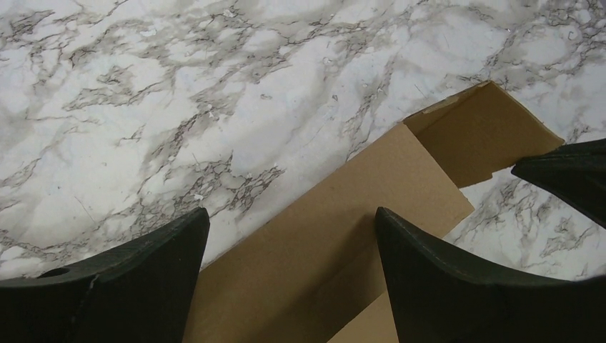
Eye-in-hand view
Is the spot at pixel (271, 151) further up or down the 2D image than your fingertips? up
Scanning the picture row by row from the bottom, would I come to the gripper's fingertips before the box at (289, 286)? no
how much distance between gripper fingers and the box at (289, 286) around 0.035m
